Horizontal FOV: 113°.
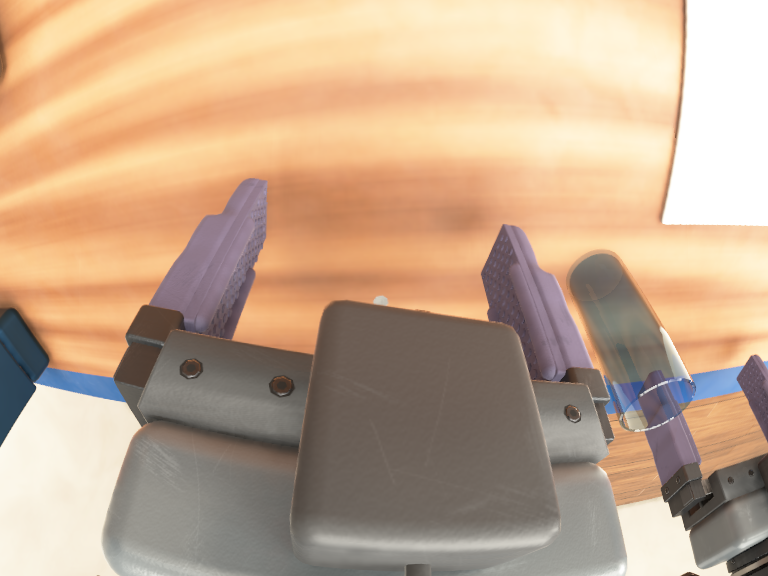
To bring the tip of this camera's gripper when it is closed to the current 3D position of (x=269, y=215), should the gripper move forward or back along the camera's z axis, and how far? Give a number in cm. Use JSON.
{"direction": "forward", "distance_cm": 3.4}

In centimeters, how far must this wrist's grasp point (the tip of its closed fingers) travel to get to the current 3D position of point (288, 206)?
5.8

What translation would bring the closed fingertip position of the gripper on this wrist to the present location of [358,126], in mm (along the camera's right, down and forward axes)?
(-10, -46, 3)

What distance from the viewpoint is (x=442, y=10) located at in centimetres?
12.6

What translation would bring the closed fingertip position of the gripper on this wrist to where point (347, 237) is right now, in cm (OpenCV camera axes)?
(-1.8, -0.1, 3.9)

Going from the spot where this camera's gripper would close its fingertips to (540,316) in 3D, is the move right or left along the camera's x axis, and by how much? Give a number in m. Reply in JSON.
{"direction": "right", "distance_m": 0.049}

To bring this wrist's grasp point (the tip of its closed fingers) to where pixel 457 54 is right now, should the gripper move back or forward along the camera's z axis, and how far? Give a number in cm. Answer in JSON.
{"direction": "back", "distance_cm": 2.0}

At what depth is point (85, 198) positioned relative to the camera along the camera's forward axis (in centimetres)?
18.9

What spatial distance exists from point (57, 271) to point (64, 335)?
0.291ft

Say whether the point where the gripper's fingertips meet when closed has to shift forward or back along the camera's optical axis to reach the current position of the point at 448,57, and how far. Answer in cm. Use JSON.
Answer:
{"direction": "back", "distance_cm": 1.9}

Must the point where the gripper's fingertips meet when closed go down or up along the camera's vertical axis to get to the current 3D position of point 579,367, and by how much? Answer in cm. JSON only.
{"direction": "down", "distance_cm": 4.6}

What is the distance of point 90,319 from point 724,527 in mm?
455

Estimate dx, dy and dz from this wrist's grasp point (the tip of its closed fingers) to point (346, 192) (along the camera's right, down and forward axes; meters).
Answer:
(-0.017, -0.021, 0.023)

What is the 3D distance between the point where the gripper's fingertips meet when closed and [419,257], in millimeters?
47

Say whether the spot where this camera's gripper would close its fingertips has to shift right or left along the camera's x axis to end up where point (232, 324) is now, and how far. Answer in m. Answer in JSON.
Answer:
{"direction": "left", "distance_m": 0.047}

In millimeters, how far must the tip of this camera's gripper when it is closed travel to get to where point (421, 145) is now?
43

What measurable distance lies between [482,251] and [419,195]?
0.146 feet

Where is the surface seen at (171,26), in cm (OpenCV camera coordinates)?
(-9.7, -12.0, 13.1)

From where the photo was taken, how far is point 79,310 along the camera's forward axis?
25.3cm

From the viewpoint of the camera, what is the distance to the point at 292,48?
139 millimetres
